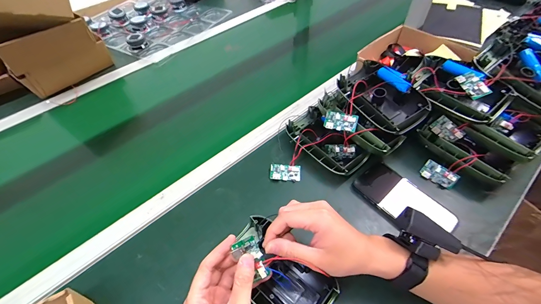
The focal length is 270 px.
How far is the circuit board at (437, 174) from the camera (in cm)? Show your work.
Edges: (423, 165), (455, 184)
Real size: about 6.6 cm
Size in the image = sqrt((455 - 423)^2 + (184 - 165)^2) = 37 px
Distance = focal length * real size / size in the image = 270 * 6.6 / 37 = 48.2 cm
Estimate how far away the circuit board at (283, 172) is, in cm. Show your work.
Edges: (269, 171), (300, 174)
Real size: about 5.8 cm
Size in the image = sqrt((300 - 269)^2 + (174 - 171)^2) = 31 px
Distance = focal length * real size / size in the image = 270 * 5.8 / 31 = 50.5 cm
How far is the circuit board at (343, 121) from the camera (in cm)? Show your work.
Edges: (324, 119), (356, 124)
Real size: about 5.8 cm
Size in the image = sqrt((356 - 324)^2 + (124 - 119)^2) = 32 px
Distance = focal length * real size / size in the image = 270 * 5.8 / 32 = 48.9 cm
